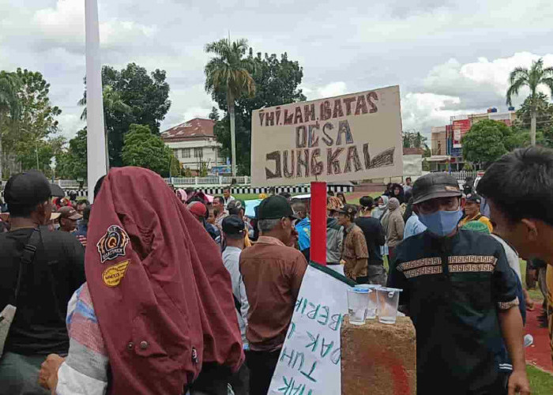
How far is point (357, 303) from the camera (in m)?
2.418
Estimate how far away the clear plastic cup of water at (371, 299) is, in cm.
242.0
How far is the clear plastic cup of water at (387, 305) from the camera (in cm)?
239.5
